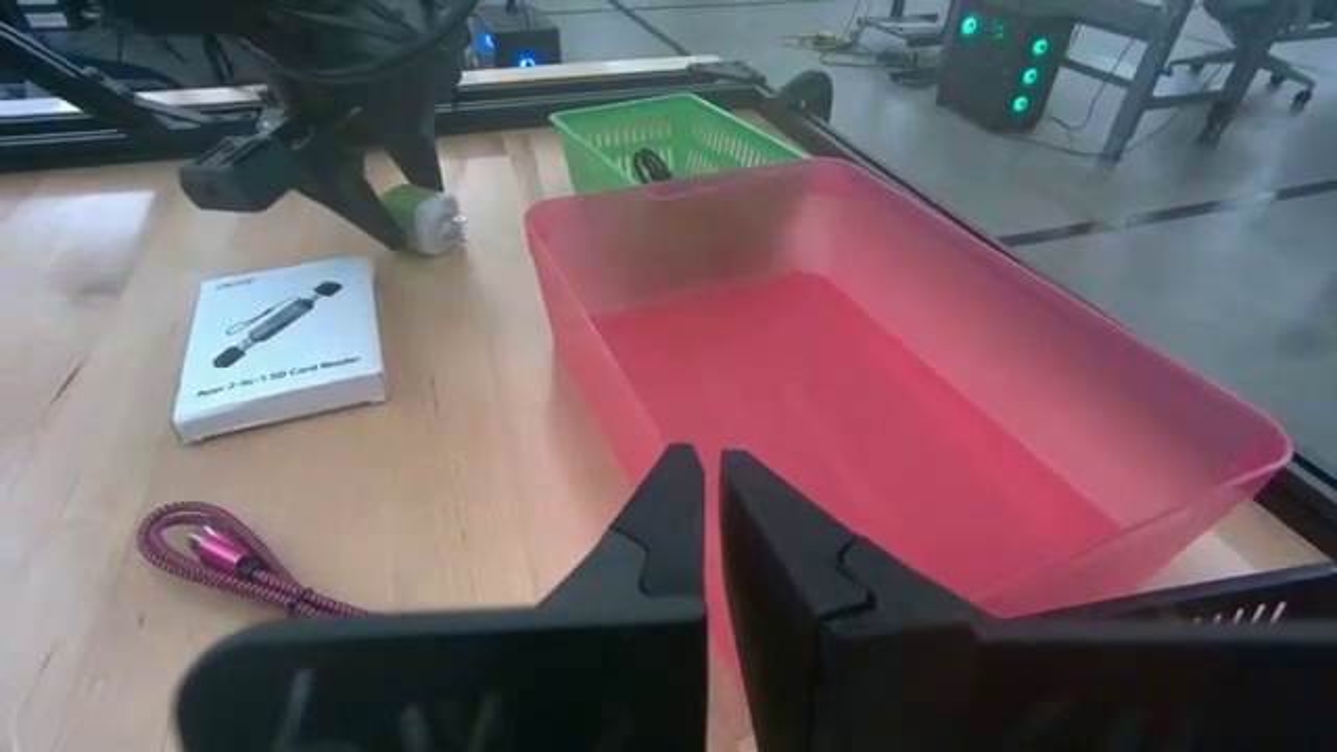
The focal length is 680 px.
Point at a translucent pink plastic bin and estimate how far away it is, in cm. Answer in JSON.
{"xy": [796, 324], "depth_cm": 36.7}
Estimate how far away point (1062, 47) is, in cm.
290.3
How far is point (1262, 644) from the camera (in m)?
0.037
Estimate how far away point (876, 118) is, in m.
3.236
